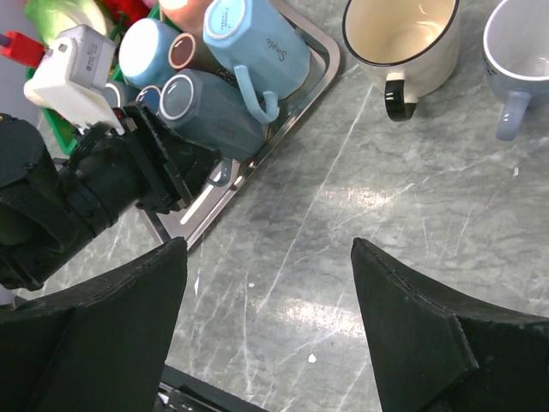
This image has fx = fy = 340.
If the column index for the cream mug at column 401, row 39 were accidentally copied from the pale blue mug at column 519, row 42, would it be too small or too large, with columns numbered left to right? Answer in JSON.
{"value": "too large"}
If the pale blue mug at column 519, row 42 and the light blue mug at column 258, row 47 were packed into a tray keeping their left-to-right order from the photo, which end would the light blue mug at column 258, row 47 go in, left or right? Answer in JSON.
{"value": "left"}
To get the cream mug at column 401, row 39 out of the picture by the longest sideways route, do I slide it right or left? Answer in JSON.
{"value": "left"}
